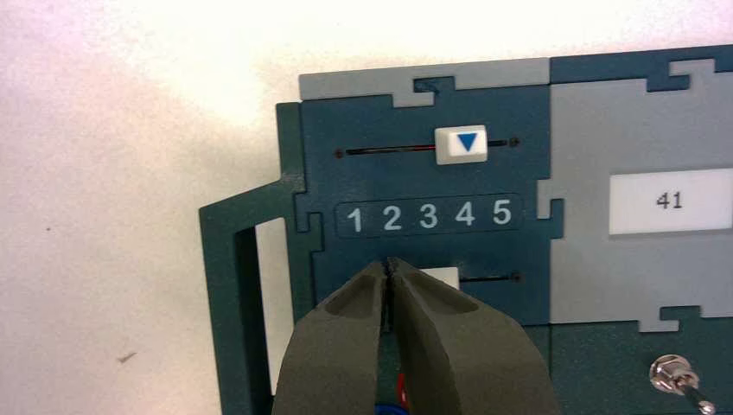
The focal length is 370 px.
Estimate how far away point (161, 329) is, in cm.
25.6
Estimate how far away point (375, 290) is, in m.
0.104
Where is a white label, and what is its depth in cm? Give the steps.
Pixel: (670, 201)
Edges: (669, 172), (672, 231)
Span in the image = sqrt((672 - 669)**2 + (231 - 172)**2) = 59 px
Real span ~ 2.5 cm
Distance from the camera = focal length * real span / span in the image = 370 * 2.5 / 59 = 15.7 cm
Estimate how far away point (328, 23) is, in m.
0.228
